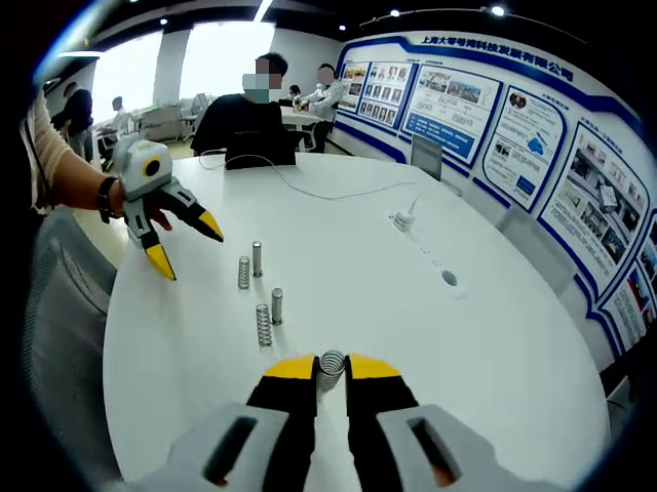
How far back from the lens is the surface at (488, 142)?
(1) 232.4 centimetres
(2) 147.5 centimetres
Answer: 2
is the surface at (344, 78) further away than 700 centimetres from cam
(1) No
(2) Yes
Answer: 1
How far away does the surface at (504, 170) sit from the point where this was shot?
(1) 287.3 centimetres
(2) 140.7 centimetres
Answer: 2
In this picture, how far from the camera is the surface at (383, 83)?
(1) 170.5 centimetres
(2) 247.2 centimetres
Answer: 2
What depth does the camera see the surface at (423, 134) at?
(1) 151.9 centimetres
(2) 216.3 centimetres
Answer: 2
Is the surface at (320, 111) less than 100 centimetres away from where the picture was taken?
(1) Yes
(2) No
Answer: 2
